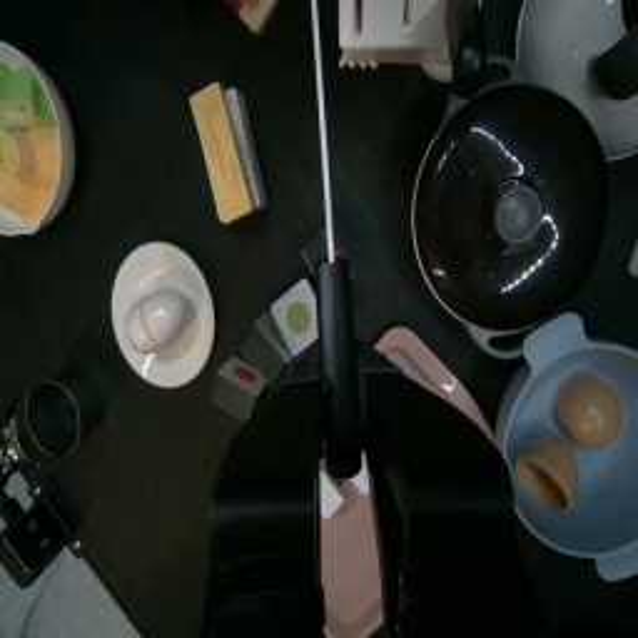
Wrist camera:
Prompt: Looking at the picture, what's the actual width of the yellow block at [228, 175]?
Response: 25 mm

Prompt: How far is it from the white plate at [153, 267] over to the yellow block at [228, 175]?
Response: 106 mm

